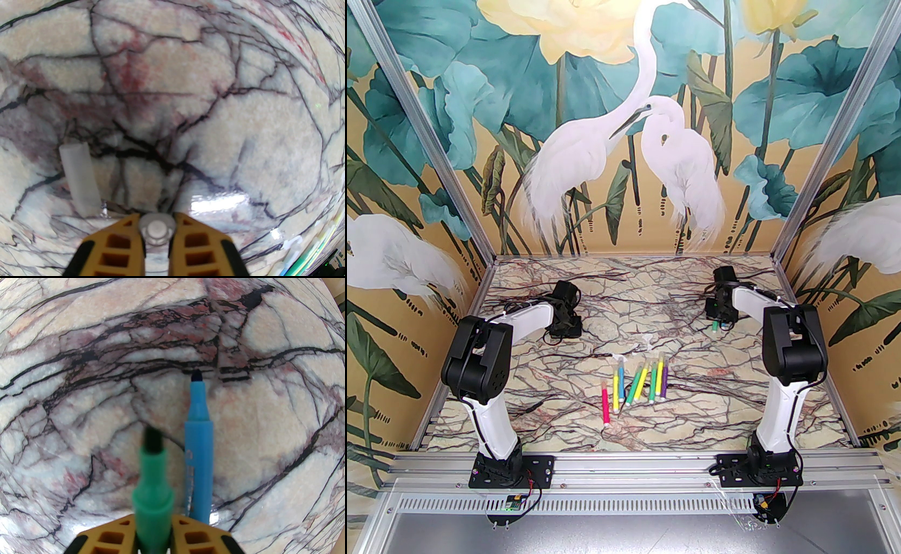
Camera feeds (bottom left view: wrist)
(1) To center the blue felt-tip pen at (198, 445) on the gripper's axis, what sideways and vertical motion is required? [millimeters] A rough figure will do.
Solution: 18 mm right and 34 mm up to line up with the blue felt-tip pen at (198, 445).
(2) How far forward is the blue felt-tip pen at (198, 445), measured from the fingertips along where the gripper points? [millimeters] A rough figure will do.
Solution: 12 mm ahead.
